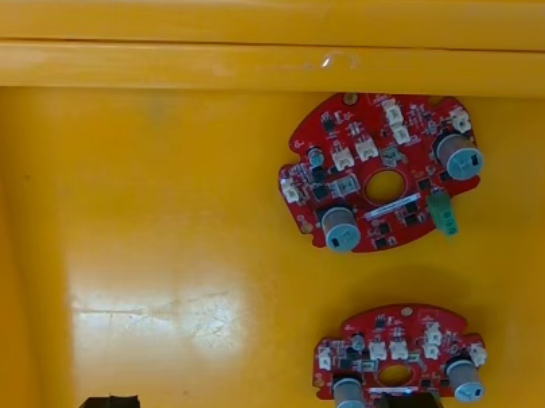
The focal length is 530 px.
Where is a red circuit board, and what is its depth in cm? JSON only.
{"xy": [424, 341], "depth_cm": 27.6}
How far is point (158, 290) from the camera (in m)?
0.278
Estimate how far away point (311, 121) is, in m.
0.233
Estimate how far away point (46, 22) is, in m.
0.167
